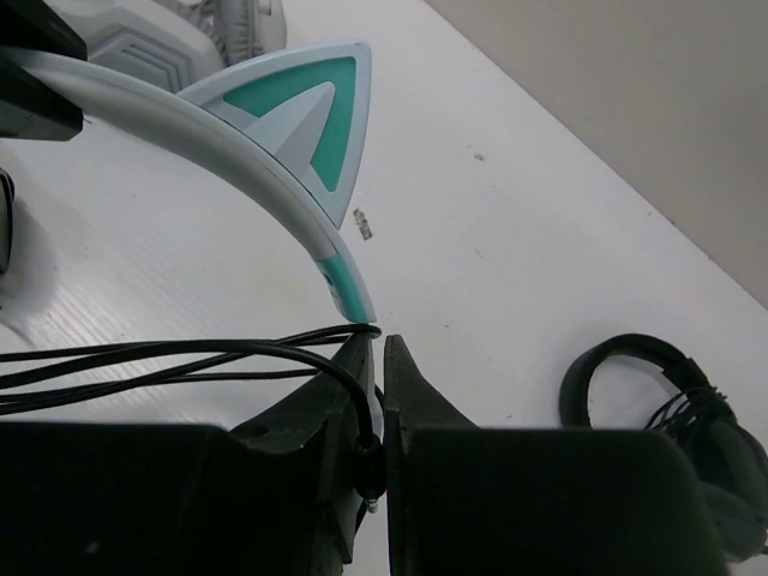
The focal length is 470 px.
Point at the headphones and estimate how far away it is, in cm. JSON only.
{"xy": [166, 42], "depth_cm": 31.8}
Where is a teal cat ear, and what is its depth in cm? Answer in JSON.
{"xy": [300, 101], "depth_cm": 12.5}
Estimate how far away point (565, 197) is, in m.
0.52
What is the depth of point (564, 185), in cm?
52.8
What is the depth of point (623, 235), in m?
0.53
